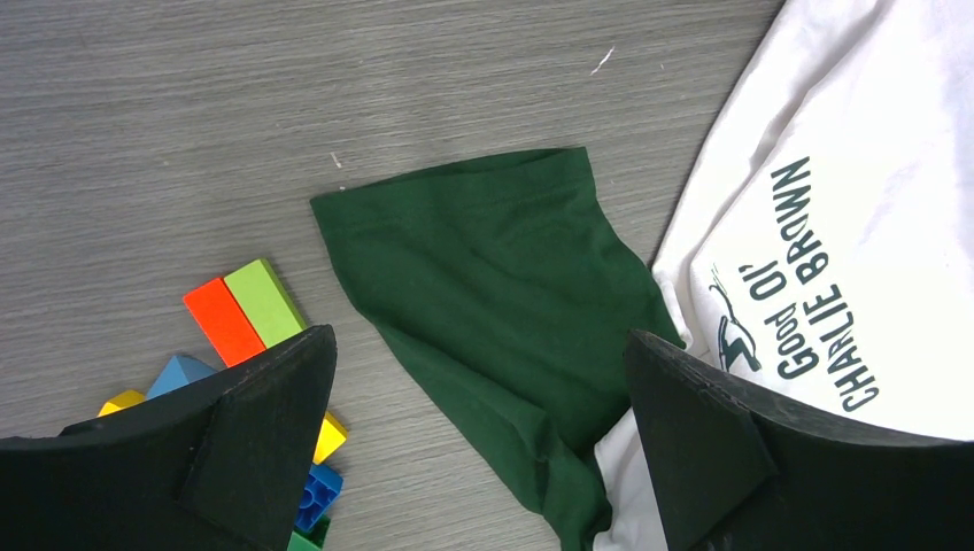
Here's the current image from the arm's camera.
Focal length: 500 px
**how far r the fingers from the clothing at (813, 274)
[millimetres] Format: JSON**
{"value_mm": 317}

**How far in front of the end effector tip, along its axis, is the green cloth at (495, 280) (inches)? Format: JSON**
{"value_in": 4.9}

